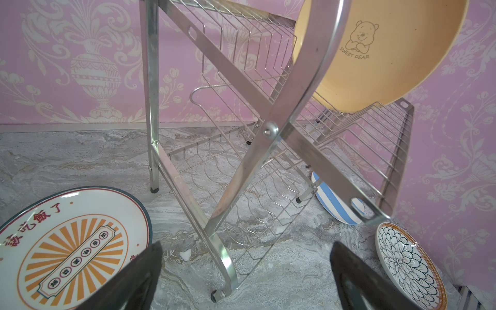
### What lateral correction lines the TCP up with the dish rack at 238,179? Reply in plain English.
0.006 m to the left, roughly.

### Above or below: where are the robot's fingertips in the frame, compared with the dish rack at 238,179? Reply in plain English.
In the frame, the robot's fingertips are below the dish rack at 238,179.

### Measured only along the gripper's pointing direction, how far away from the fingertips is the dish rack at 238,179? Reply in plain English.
Roughly 0.048 m ahead of the tips.

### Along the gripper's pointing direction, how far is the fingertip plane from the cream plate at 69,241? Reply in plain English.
I'd say 0.123 m.

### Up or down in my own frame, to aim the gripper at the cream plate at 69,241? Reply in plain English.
The gripper should go down.

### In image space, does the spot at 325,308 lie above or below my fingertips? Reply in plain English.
The spot at 325,308 appears below the fingertips in the picture.

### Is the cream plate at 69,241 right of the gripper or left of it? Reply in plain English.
Hmm, left.

